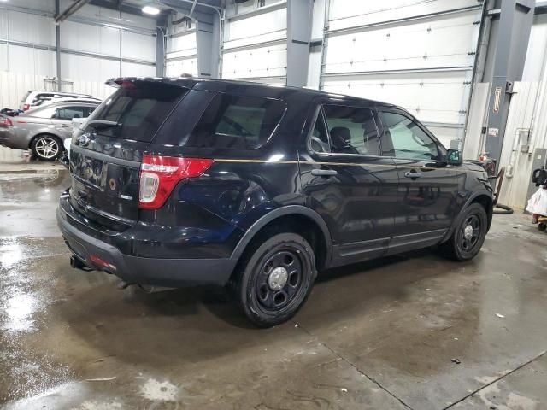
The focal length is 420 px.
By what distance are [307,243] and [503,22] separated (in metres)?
6.61

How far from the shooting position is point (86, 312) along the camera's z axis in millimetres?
3146

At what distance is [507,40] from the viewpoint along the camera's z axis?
7320 mm

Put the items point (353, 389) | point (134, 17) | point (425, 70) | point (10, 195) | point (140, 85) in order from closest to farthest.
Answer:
point (353, 389) < point (140, 85) < point (10, 195) < point (425, 70) < point (134, 17)

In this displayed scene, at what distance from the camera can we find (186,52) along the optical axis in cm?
1842

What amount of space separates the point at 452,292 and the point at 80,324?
10.6 ft

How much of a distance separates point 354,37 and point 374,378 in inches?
391

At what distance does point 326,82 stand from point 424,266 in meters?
8.19

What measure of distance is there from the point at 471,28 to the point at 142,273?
27.6 feet

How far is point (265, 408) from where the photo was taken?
87.5 inches

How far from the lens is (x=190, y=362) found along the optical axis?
2.60m

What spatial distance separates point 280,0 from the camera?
12.7m

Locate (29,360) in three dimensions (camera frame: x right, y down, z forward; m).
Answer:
(-1.46, 0.93, 2.52)

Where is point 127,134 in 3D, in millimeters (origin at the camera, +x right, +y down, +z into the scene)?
(-927, -449, 2674)

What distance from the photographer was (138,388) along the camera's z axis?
232 centimetres

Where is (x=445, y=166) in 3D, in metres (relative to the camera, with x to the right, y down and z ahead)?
(1.71, -0.38, 4.17)

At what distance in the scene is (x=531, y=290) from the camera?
4.16 meters

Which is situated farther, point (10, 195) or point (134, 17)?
point (134, 17)

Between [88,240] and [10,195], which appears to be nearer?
[88,240]

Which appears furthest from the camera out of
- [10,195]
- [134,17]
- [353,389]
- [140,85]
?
[134,17]

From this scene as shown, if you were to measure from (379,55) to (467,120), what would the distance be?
2.84m

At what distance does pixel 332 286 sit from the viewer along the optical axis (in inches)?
154

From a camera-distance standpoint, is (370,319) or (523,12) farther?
(523,12)
